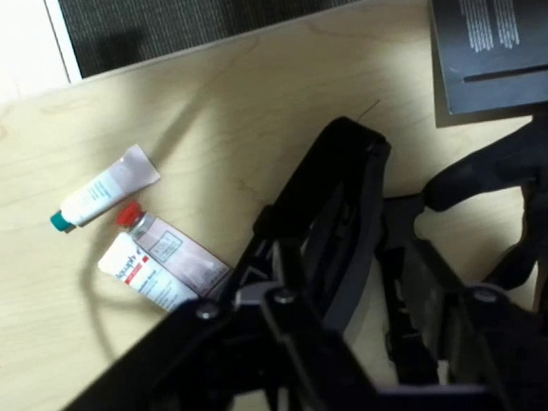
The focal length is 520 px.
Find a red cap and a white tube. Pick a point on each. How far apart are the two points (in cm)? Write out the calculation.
Red cap: pixel (128, 215), depth ≈ 30.8 cm
White tube: pixel (131, 174), depth ≈ 31.4 cm
Difference in the image plane ≈ 2.5 cm
Depth difference = 31.4 − 30.8 = 0.6 cm
Total distance = √(difference in the image plane² + depth difference²) = √(2.5² + 0.6²) = 2.6 cm
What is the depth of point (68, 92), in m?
0.306
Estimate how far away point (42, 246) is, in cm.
33.0
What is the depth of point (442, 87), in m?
0.302
